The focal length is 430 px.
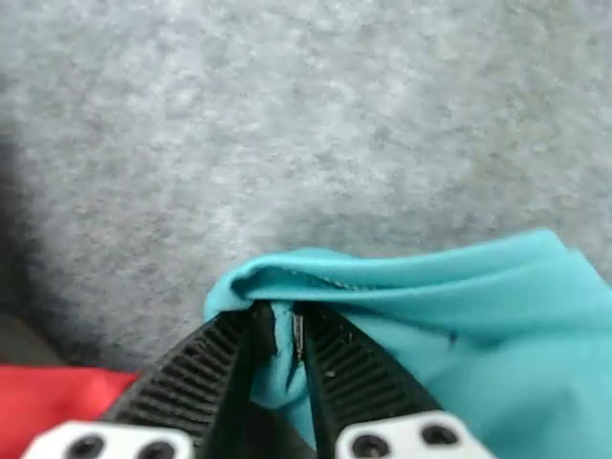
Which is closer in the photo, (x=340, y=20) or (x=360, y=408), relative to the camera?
(x=360, y=408)

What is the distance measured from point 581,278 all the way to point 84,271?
136 millimetres

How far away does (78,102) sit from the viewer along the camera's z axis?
0.122m

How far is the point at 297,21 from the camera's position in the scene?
0.402 ft

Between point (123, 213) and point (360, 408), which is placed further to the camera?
point (123, 213)

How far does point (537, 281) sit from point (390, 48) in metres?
0.075

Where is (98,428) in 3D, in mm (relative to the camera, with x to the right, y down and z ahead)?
(-33, 34, 73)

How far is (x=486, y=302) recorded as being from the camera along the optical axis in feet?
0.382

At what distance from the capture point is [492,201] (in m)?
0.127

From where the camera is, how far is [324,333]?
0.351ft

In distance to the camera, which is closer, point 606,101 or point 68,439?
point 68,439

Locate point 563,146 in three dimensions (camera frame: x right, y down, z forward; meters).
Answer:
(0.078, -0.023, 0.127)

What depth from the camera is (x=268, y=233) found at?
0.410 feet

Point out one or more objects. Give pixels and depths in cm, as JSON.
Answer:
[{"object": "teal shirt", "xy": [460, 315], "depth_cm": 11.8}]

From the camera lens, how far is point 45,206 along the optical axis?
12.3 cm

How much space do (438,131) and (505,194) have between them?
0.088 ft

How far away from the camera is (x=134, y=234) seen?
12.4cm

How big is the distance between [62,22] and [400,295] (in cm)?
11.9
